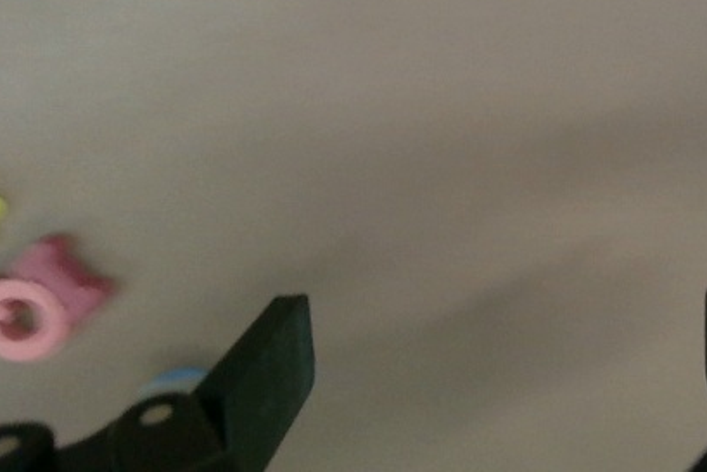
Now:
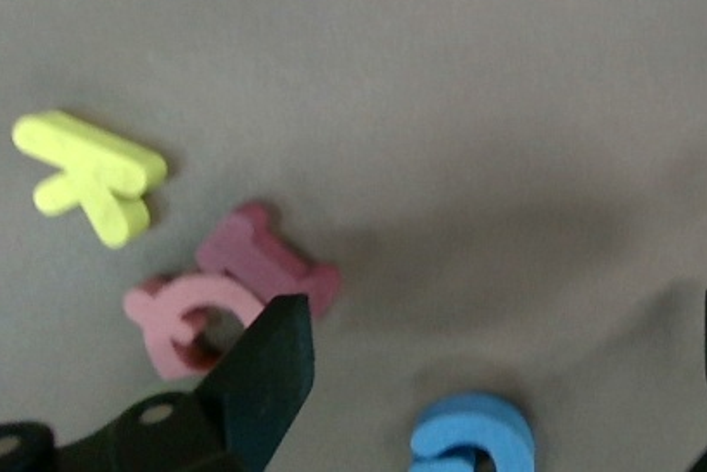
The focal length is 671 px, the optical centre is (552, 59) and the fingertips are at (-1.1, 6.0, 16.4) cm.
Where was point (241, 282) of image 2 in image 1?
[47, 287]
